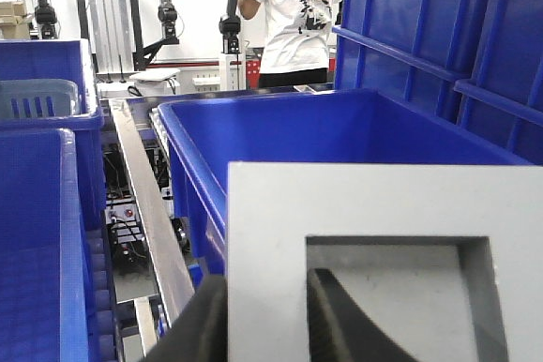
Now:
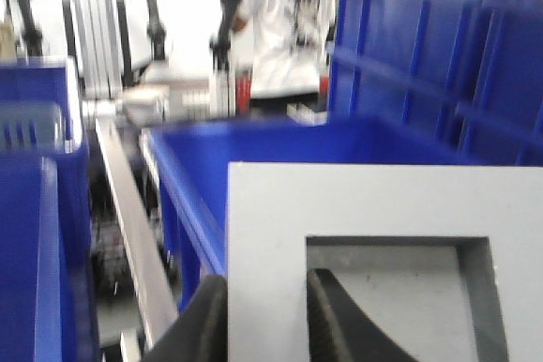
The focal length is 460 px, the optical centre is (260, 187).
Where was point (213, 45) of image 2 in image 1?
[222, 27]
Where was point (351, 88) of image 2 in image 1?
[356, 67]
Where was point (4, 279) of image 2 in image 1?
[26, 237]
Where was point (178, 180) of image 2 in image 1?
[186, 150]
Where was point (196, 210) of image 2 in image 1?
[201, 172]
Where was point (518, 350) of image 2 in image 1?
moved
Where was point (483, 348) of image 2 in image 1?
moved
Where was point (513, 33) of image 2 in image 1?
[510, 11]
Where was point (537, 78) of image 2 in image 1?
[531, 55]
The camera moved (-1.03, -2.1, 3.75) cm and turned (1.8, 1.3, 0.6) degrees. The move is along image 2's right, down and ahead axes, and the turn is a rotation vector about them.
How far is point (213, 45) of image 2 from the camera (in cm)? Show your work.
Same point in image 1: (222, 27)
Lens distortion: small
With the camera's turn undone = (222, 27) rotated by (-1.8, -1.3, -0.6) degrees = (210, 43)
Disparity in x = 210 - 213 = -3 px, too small to triangulate
Depth ~ 206.6 cm
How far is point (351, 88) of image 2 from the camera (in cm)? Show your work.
Same point in image 1: (356, 67)
Lens distortion: small
With the camera's turn undone = (356, 67) rotated by (-1.8, -1.3, -0.6) degrees = (343, 82)
Disparity in x = 343 - 351 = -8 px, too small to triangulate
Depth ~ 107.3 cm
